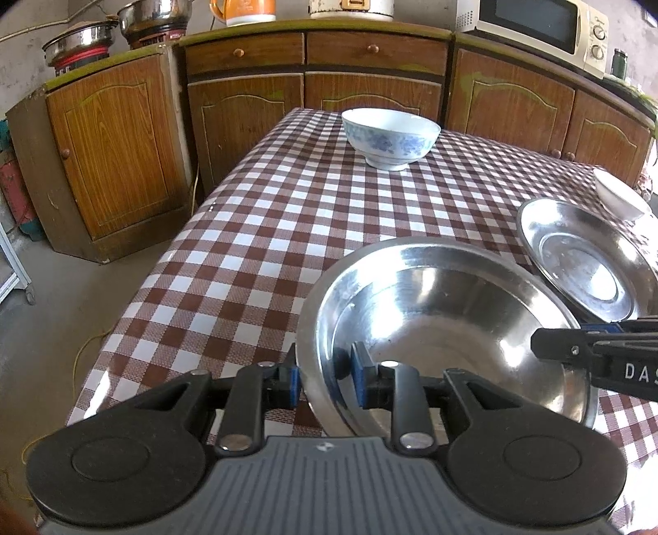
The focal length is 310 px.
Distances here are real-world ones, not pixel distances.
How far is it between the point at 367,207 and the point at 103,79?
87.0 cm

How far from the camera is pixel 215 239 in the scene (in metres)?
0.243

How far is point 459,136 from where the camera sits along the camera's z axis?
1.754 ft

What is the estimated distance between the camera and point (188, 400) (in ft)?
0.242

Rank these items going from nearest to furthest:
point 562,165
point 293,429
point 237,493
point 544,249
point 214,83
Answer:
point 237,493 < point 293,429 < point 544,249 < point 562,165 < point 214,83

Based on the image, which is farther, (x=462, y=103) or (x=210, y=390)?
(x=462, y=103)

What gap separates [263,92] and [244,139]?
0.535 feet

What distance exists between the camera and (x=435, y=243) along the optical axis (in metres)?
0.185

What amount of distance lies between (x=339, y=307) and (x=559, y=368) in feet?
0.453

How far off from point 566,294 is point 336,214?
221mm

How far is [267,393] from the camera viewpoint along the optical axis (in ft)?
0.310

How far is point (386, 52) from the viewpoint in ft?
1.998

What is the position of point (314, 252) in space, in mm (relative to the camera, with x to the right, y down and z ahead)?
(-10, -22, 244)

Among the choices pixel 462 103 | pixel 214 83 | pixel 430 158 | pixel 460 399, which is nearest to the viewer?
pixel 460 399

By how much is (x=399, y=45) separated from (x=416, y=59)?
0.057 meters

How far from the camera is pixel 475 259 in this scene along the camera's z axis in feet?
0.599

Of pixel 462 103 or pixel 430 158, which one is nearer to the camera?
pixel 430 158

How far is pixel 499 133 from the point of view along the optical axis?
673 mm

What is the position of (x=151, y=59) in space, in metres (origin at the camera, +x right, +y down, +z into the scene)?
(-0.509, -0.636, 0.598)

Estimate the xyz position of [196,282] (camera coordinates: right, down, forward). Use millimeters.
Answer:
(-95, 2, 207)

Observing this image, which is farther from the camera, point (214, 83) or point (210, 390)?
point (214, 83)

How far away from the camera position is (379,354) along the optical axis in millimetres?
173

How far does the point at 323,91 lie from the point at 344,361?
784 millimetres
